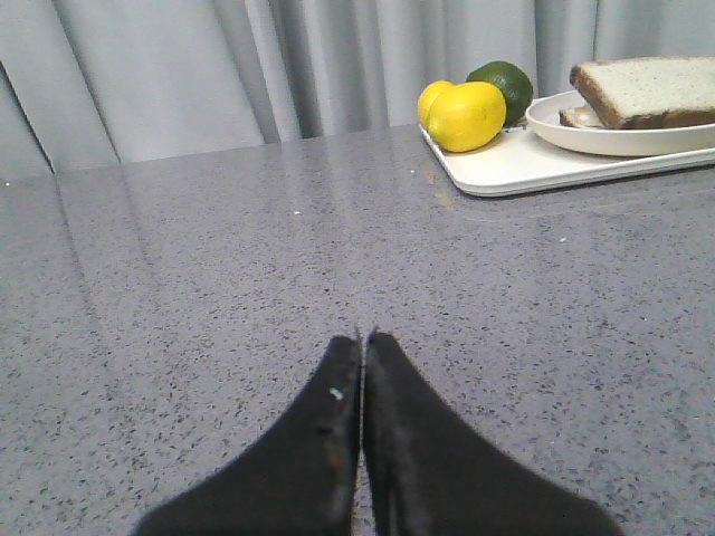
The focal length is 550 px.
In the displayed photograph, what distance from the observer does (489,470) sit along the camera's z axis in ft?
0.222

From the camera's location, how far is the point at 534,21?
63.9cm

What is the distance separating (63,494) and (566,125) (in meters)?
0.471

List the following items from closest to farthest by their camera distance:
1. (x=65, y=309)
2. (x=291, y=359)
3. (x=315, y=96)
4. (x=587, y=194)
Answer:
1. (x=291, y=359)
2. (x=65, y=309)
3. (x=587, y=194)
4. (x=315, y=96)

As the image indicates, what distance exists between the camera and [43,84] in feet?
2.053

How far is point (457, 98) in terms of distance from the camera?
49.7 centimetres

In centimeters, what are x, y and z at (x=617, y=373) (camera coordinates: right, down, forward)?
(10.4, 5.2, 22.1)

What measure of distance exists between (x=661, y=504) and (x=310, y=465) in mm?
148

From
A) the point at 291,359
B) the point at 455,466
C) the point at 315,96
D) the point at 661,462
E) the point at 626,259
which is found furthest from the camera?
the point at 315,96

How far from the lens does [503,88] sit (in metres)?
0.550

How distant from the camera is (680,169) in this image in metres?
0.410

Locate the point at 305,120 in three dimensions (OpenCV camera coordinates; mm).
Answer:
(-67, -156, 693)

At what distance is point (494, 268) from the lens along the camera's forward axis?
31.4 cm

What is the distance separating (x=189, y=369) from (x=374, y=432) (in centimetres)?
19.5

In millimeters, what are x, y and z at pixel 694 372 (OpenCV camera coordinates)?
(131, 50, 215)

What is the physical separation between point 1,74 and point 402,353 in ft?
2.274

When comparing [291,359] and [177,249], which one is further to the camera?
[177,249]

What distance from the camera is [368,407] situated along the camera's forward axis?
4.16 inches

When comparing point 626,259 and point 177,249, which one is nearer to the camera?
point 626,259

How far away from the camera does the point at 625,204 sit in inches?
14.49

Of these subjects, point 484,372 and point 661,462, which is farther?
point 484,372

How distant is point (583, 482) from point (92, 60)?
65.2cm

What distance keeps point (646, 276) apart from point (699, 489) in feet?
0.440
